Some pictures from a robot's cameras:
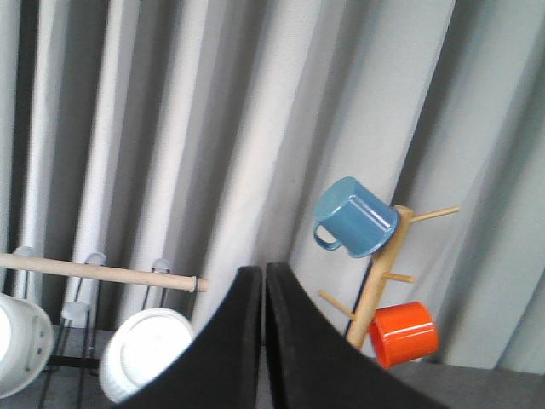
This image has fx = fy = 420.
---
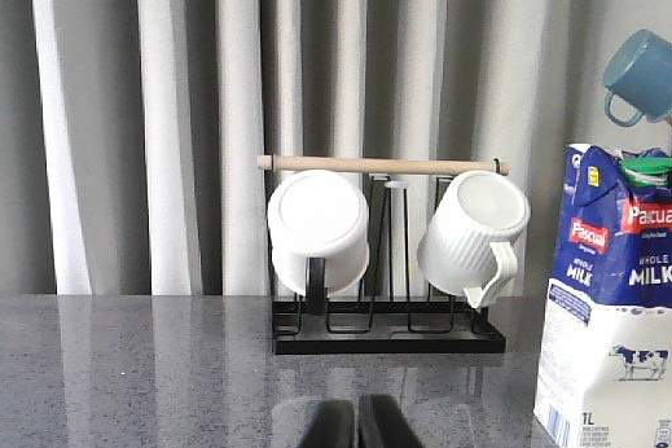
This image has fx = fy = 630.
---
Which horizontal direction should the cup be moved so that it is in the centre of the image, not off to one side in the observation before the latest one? left
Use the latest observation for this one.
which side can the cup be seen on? right
